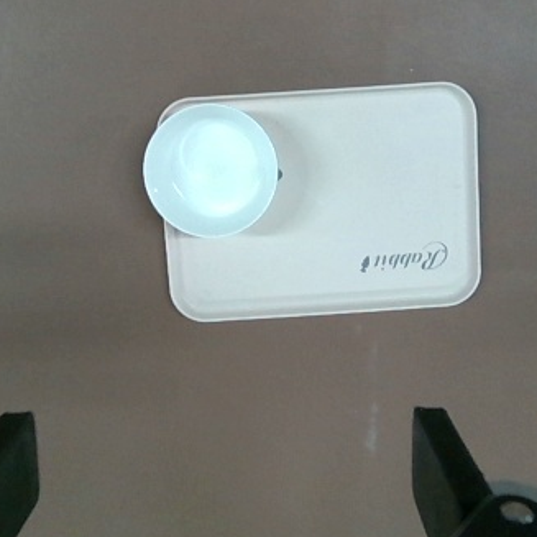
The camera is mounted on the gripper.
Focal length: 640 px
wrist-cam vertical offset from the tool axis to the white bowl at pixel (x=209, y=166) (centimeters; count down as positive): -3.7
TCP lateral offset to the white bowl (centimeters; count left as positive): +4.5
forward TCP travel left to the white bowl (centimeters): 44.1
